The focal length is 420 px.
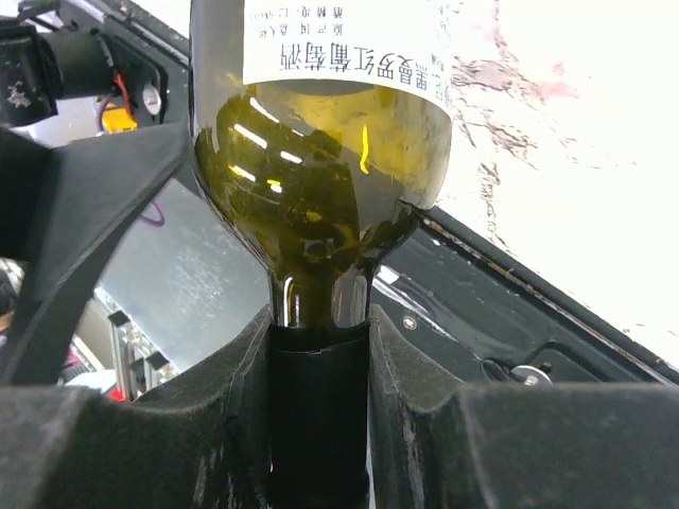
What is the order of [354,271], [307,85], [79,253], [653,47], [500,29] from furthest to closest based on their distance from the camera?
[500,29] > [653,47] > [79,253] > [354,271] > [307,85]

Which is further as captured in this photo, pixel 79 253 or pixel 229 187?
pixel 79 253

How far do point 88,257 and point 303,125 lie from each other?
10.7 cm

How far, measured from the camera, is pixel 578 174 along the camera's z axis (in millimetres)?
221

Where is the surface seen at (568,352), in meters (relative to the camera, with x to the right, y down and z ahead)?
(0.145, 0.061, 0.265)

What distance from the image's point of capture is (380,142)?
9.2cm

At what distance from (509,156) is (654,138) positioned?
68 millimetres

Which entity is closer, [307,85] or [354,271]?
[307,85]

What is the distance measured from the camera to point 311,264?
4.11 inches

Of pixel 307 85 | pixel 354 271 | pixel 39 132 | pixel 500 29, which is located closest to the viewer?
pixel 307 85

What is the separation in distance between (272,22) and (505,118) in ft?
0.594

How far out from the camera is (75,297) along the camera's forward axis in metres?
0.159

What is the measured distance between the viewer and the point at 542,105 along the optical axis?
0.219 meters

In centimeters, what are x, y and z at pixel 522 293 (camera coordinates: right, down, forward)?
(11.7, 2.3, 27.0)

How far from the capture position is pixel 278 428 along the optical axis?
10.7cm

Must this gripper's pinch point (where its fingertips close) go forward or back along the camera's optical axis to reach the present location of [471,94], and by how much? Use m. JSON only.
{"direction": "forward", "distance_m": 0.090}

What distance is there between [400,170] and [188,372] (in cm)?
6.5

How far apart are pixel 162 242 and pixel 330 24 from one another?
0.521 metres

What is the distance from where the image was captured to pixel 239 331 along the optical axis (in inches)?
4.92

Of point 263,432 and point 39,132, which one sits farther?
point 39,132

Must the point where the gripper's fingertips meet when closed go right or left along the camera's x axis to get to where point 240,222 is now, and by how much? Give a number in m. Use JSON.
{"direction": "left", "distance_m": 0.019}

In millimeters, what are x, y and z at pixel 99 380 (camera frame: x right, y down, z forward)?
(-952, 479, 1608)

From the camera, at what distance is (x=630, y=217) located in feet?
0.703

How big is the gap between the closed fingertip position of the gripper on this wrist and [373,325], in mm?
35

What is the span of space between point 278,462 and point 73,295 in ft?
0.351

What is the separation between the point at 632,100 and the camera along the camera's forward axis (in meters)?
0.195

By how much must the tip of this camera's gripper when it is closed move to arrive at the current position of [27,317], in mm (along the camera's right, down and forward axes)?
(-111, 3, 2)
